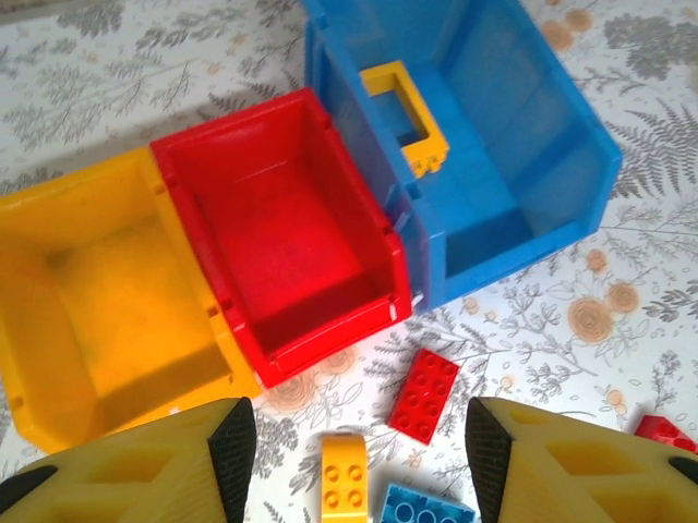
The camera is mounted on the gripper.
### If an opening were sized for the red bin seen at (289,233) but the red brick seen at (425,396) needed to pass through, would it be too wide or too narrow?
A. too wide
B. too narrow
A.

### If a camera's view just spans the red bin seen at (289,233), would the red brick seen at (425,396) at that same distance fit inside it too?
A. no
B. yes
B.

